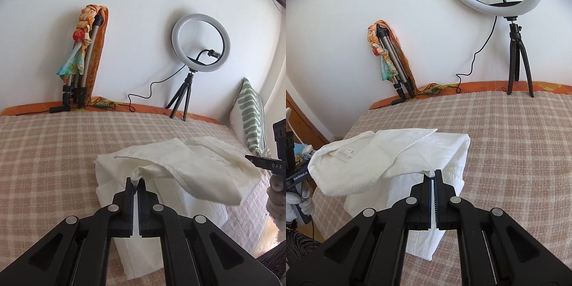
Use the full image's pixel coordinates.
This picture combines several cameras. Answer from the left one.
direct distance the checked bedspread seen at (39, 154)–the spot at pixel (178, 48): 53 cm
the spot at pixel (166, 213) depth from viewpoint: 7 cm
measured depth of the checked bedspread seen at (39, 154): 22 cm
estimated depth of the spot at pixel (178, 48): 39 cm
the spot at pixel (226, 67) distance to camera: 57 cm
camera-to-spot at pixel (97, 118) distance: 37 cm
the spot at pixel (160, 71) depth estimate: 48 cm
